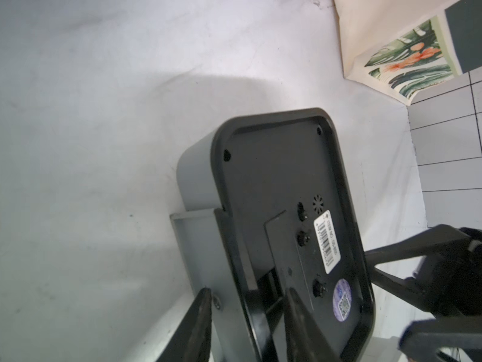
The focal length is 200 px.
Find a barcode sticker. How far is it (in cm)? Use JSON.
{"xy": [324, 223], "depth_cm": 12.5}
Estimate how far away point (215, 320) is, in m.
0.092
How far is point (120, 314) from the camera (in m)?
0.084
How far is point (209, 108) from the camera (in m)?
0.119
